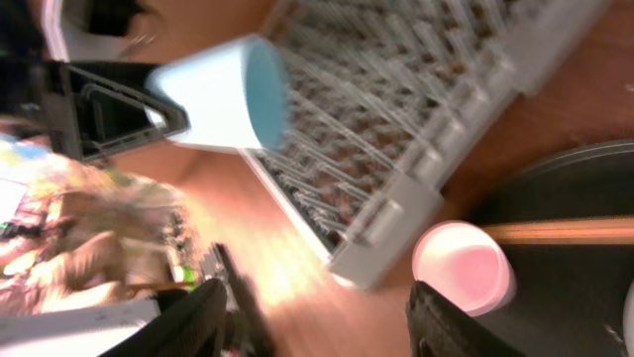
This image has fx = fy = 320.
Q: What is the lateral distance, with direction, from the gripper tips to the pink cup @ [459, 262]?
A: 13 cm to the right
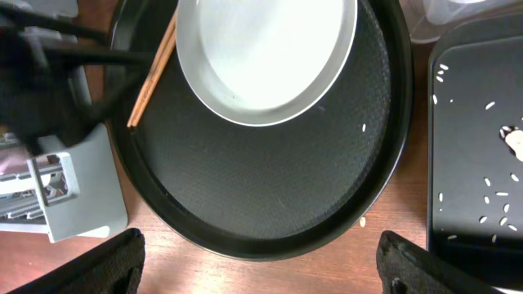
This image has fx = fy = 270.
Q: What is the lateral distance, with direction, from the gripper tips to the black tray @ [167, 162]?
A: 12 cm to the left
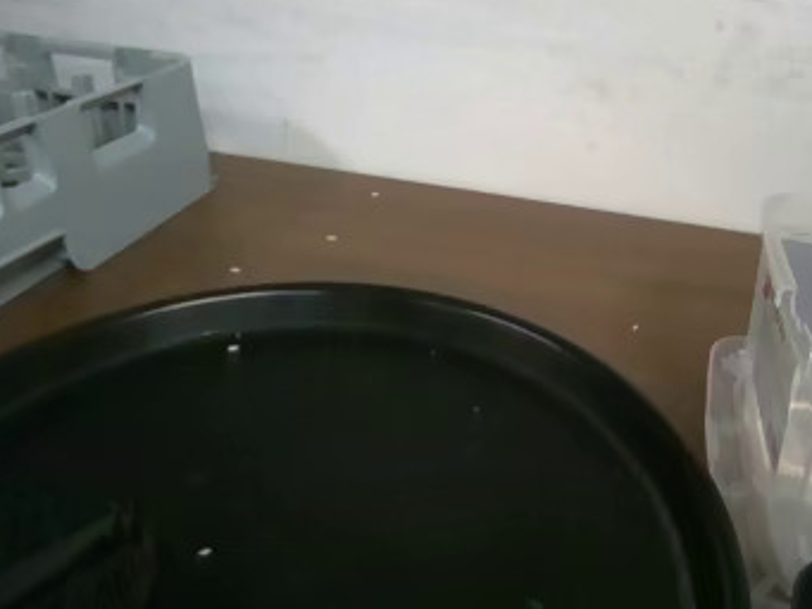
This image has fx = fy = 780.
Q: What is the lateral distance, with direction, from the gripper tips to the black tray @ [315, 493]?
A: 9 cm to the left
